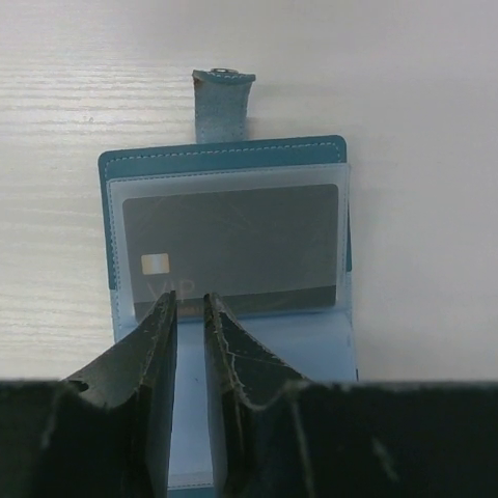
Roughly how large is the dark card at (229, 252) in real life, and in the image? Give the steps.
Actual size ≈ 8.4 cm
Edges: (129, 260), (336, 245)
Apparent size = √((336 − 129)² + (260 − 245)²) = 208 px
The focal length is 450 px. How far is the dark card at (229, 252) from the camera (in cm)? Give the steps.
Distance = focal length × actual size ÷ apparent size = 450 × 8.4 ÷ 208 = 18.2 cm
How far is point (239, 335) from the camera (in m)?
0.10
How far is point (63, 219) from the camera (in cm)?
19.4
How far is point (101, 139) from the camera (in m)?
0.19
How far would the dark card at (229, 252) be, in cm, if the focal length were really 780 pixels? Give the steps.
Distance = focal length × actual size ÷ apparent size = 780 × 8.4 ÷ 208 = 31.5 cm
